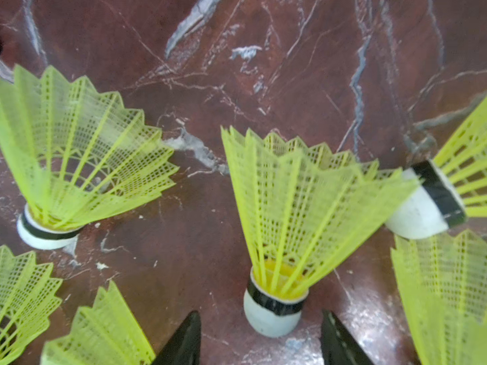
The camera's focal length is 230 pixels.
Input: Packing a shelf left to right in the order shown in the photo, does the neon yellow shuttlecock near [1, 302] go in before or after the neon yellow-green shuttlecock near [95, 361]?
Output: before
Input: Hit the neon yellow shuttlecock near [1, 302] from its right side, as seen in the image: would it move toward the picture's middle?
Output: no
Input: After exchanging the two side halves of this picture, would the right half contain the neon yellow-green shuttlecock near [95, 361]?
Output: yes
